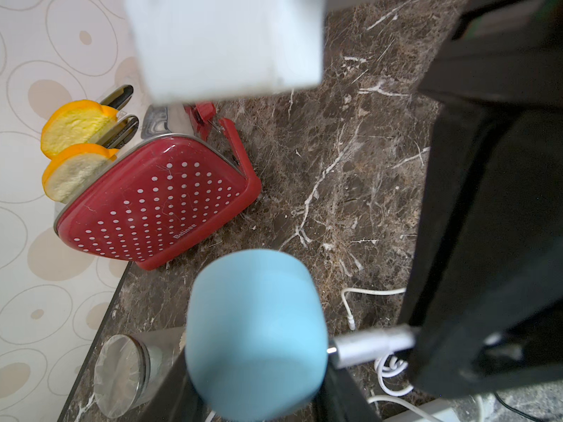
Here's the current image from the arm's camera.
- Compute the depth of the point at column 296, row 131 in camera coordinates. (in cm)
= 41.0
- Compute the depth of the point at column 83, row 118 in camera coordinates. (in cm)
= 26.7
- Compute the depth of the point at column 376, row 294 in camera coordinates. (in cm)
= 30.5
- Compute the depth of the point at column 172, row 403 in camera coordinates. (in cm)
= 5.8
- Compute the depth of the point at column 52, row 50 in camera coordinates. (in cm)
= 32.7
- Compute the depth of the point at column 8, row 398 in camera coordinates. (in cm)
= 37.4
- Tell me if the point at column 33, row 138 is nearer to the camera than 20 cm. Write 1 for yes and 0 for no.
= 0
- need distance the point at column 8, row 398 to the point at column 296, row 131
(in cm)
= 68.1
